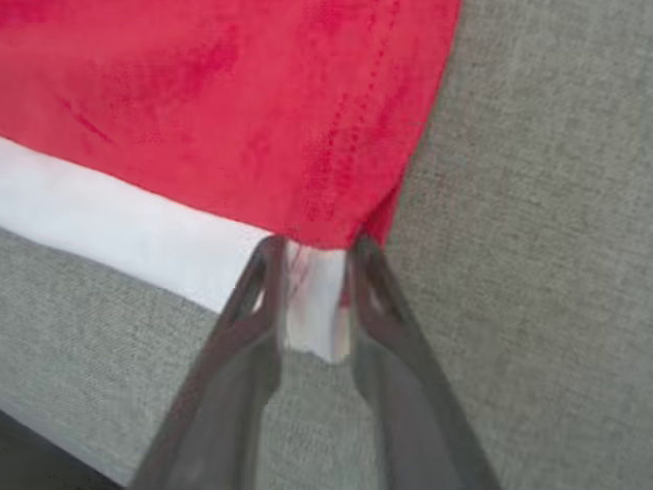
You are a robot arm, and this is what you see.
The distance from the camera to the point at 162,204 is 11.4 cm.
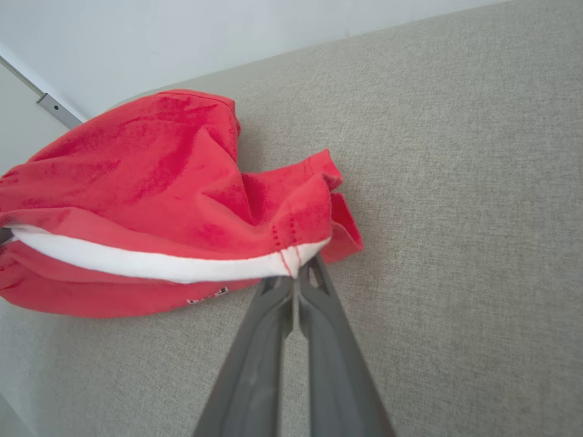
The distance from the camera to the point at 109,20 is 60.9 cm.
